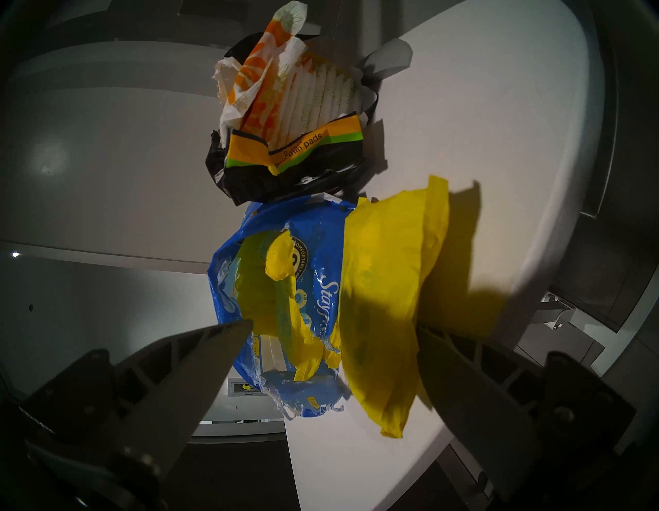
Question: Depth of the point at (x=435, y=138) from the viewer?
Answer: approx. 0.120 m

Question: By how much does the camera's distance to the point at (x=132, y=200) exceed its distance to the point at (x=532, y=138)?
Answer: approx. 0.514 m

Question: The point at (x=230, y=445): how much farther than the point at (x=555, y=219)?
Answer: approx. 0.949 m

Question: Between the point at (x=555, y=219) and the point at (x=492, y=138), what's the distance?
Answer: approx. 0.041 m

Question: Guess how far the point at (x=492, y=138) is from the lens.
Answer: approx. 0.088 m

